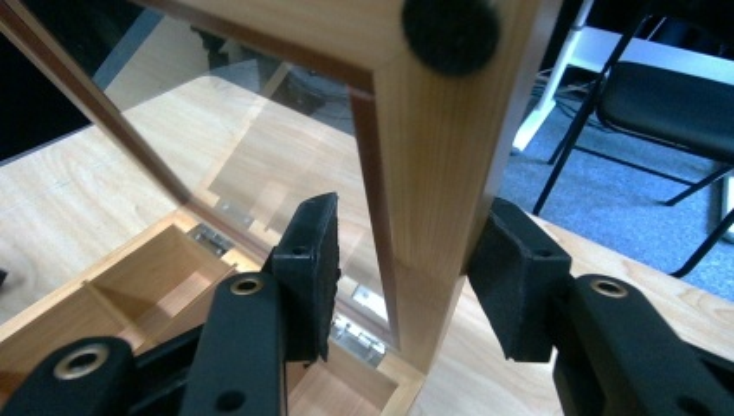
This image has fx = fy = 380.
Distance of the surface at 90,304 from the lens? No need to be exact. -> ~26 centimeters
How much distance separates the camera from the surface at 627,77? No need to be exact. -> ~102 centimeters
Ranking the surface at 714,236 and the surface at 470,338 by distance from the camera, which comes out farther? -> the surface at 714,236
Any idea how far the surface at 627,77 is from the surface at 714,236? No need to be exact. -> ~47 centimeters
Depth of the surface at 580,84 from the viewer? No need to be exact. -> ~175 centimeters
